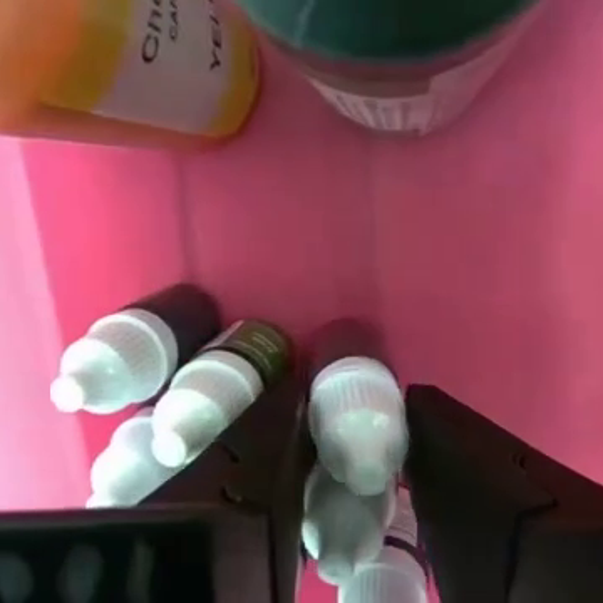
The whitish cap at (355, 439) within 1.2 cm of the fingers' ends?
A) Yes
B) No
B) No

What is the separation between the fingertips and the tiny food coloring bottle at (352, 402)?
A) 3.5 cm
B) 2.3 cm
B) 2.3 cm

